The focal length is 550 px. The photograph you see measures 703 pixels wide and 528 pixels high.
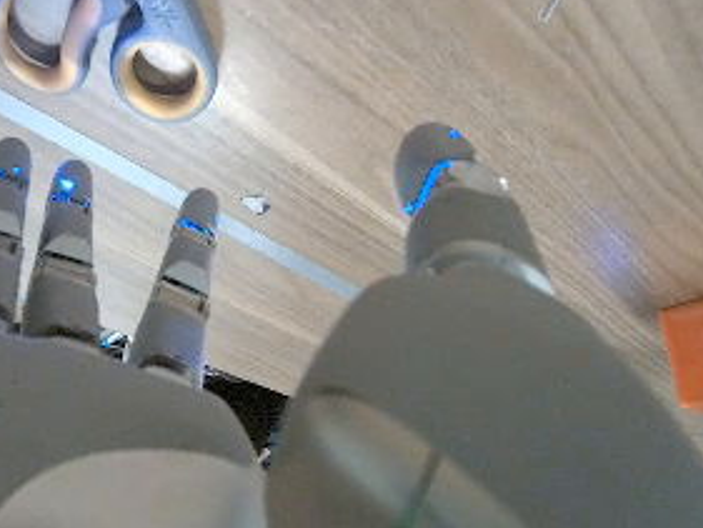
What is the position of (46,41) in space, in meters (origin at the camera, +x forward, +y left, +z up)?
(0.185, 0.115, 0.079)

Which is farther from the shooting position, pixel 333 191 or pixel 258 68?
pixel 333 191

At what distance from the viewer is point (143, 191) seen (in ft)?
0.981

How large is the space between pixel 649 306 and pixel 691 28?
258mm

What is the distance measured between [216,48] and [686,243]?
0.873 feet

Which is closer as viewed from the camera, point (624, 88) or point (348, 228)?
point (624, 88)

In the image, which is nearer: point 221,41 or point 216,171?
point 221,41

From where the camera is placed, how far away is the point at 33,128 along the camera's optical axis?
0.239 metres

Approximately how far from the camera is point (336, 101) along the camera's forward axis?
0.232 m

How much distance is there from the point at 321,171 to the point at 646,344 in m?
0.334

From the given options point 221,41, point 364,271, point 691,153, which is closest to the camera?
point 221,41

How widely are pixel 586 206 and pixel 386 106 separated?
127 millimetres

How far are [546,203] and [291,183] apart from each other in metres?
0.123

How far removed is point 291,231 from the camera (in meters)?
0.341

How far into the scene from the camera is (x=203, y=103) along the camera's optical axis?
0.687 feet

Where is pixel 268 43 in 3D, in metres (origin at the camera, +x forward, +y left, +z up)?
(0.200, 0.030, 0.075)

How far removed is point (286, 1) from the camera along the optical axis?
0.183 meters

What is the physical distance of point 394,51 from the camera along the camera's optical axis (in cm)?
20.8

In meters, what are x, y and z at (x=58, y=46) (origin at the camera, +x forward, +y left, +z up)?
(0.189, 0.112, 0.078)

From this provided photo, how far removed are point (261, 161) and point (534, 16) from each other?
0.127m

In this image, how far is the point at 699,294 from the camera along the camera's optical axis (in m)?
0.413

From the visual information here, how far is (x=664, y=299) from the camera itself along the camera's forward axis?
42.4cm

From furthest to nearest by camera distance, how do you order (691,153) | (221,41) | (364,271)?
(364,271) > (691,153) > (221,41)
